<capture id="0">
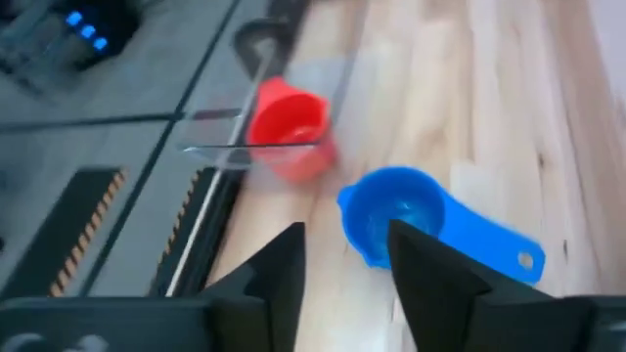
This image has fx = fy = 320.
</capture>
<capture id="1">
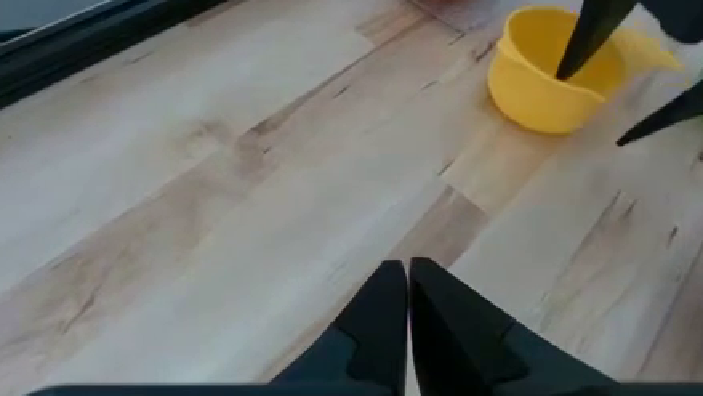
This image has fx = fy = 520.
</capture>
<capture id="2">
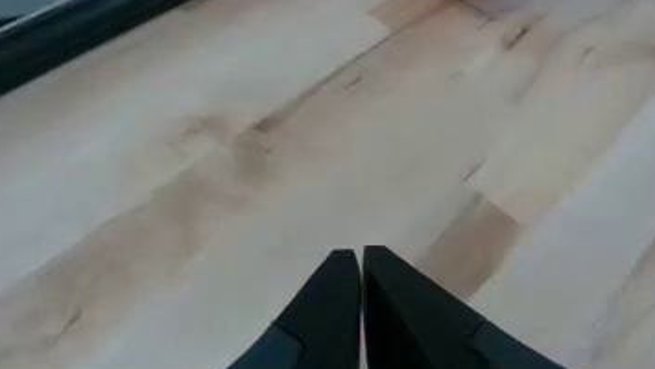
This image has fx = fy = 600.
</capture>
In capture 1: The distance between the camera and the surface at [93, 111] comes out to 0.28 m.
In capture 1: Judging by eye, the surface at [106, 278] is 0.23 m from the camera.
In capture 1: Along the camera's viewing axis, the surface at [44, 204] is 0.25 m out.
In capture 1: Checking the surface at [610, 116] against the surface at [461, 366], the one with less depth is the surface at [461, 366].
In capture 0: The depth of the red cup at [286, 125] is 0.35 m.
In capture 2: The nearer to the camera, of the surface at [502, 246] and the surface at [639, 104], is the surface at [502, 246].
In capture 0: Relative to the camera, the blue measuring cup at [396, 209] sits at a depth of 0.28 m.
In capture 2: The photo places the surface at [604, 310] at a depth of 0.26 m.
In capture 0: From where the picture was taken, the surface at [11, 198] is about 2.19 m away.
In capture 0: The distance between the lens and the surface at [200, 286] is 0.32 m.
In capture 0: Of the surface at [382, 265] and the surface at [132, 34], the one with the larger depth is the surface at [132, 34].
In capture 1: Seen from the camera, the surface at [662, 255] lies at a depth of 0.28 m.
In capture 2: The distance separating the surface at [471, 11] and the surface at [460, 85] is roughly 0.07 m.
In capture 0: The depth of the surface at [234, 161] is 0.29 m.
